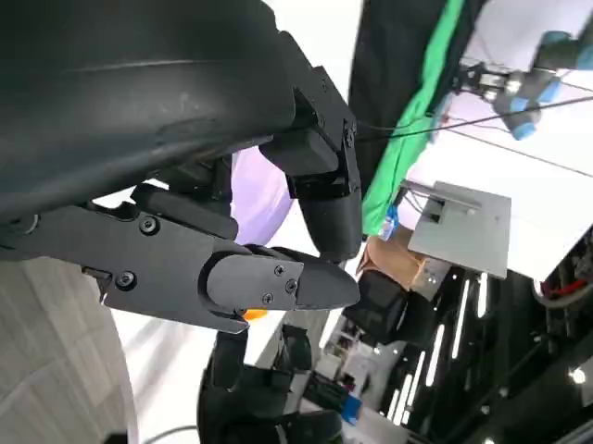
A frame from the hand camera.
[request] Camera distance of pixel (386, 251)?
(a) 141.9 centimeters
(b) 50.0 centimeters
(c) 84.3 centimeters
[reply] a
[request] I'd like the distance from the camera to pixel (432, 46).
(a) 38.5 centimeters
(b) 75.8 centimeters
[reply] b
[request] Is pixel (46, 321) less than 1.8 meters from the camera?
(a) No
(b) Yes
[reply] b
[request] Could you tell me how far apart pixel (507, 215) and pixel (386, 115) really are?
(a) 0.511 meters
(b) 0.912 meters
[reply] b
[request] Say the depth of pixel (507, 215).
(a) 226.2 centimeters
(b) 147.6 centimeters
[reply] b
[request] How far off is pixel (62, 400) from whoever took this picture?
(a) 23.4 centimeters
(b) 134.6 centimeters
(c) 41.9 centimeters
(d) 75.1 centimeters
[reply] b
